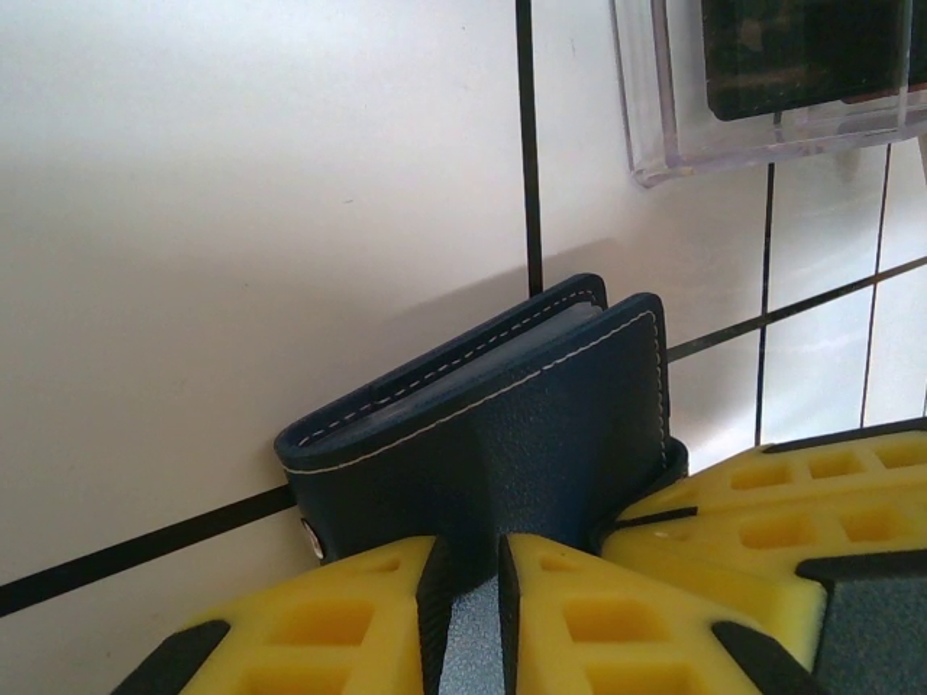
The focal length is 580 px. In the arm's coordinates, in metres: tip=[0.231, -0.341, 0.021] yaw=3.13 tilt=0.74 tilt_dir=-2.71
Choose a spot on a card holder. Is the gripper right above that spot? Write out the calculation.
Card holder: pixel (507, 420)
Spot straight below the gripper: (465, 557)
Error right in the image ≈ 0.008 m
Error up in the image ≈ 0.023 m
Image right, in the arm's axes = (cos(yaw), sin(yaw)) = (cos(3.13), sin(3.13)) = (-1.000, 0.012)
Image up, in the arm's axes = (-sin(yaw), cos(yaw)) = (-0.012, -1.000)
Move = error right * image right + error up * image up = 0.008 * (-1.000, 0.012) + 0.023 * (-0.012, -1.000) = (-0.008, -0.023) m
Goal = tip + move = (0.231, -0.341) + (-0.008, -0.023) = (0.223, -0.364) m
Distance to move = sqrt((-0.008)^2 + (-0.023)^2) = 0.024 m
Lined up (within 0.02 m)? 0.024 >= 0.02, so no
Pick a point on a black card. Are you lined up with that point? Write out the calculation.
Black card: pixel (804, 58)
Spot straight below the gripper: (465, 557)
Error right in the image ≈ 0.079 m
Error up in the image ≈ 0.090 m
Image right, in the arm's axes = (cos(yaw), sin(yaw)) = (cos(3.13), sin(3.13)) = (-1.000, 0.012)
Image up, in the arm's axes = (-sin(yaw), cos(yaw)) = (-0.012, -1.000)
Move = error right * image right + error up * image up = 0.079 * (-1.000, 0.012) + 0.090 * (-0.012, -1.000) = (-0.080, -0.089) m
Goal = tip + move = (0.231, -0.341) + (-0.080, -0.089) = (0.151, -0.430) m
Distance to move = sqrt((-0.080)^2 + (-0.089)^2) = 0.120 m
Lined up (within 0.02 m)? 0.120 >= 0.02, so no
